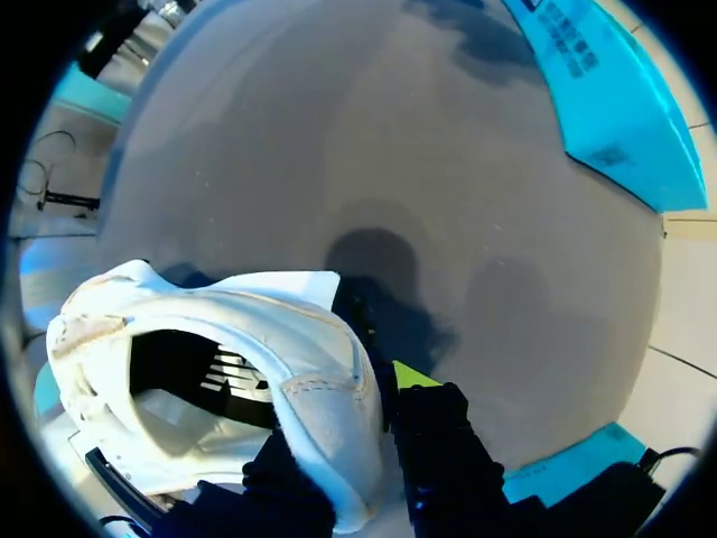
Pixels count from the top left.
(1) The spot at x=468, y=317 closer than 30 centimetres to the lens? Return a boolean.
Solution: True
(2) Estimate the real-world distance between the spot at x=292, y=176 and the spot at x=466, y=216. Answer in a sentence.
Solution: In the real scene, the spot at x=292, y=176 and the spot at x=466, y=216 are separated by 13.8 centimetres, point to point.
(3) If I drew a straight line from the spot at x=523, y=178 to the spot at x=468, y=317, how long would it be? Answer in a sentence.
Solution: The segment joining the spot at x=523, y=178 and the spot at x=468, y=317 has a length of 13.1 centimetres.
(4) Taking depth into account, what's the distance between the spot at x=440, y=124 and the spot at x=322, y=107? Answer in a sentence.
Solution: A string stretched from the spot at x=440, y=124 to the spot at x=322, y=107 would measure 10.0 centimetres.
